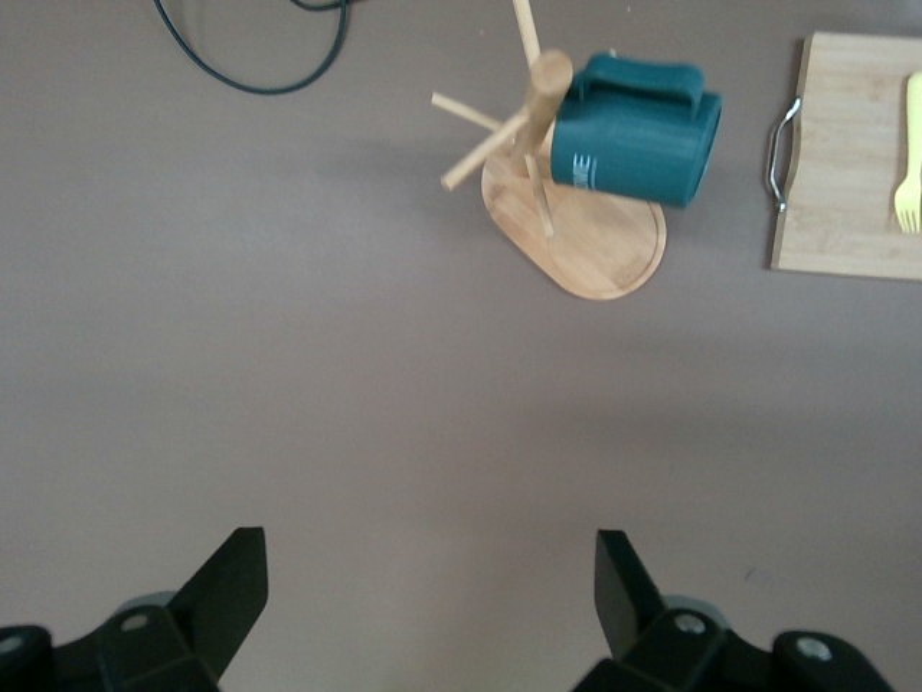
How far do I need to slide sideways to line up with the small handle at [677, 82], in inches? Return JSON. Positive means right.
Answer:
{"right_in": 5}
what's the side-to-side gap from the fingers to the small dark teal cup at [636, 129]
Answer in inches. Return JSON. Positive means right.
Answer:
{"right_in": 5}
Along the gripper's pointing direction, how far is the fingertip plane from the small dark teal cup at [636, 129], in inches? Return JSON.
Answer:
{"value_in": 8}
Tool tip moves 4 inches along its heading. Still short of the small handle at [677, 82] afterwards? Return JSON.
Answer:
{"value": true}
